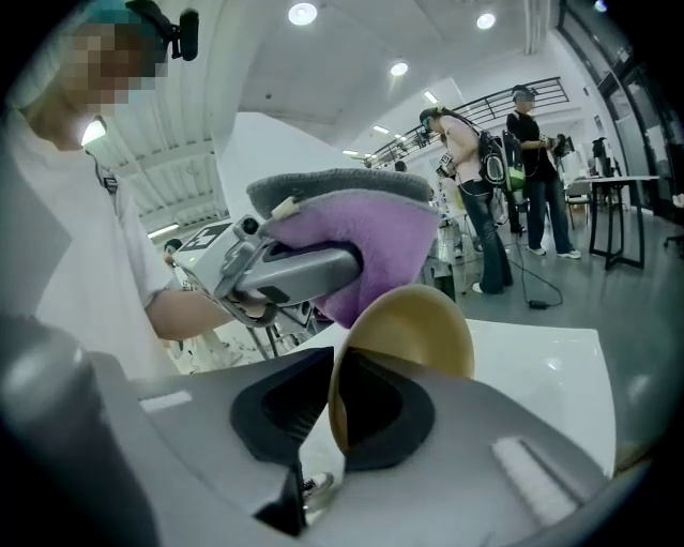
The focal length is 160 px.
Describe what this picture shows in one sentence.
A tan, rounded container is held in a gripper's dark jaws while a second gripper holds a purple and grey cloth next to it, with people standing in the background.
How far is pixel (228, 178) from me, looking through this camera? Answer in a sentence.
Pixel (228, 178) has a depth from the camera of 1.326 m.
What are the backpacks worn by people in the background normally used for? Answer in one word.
carrying
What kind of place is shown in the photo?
a large, bright indoor workspace
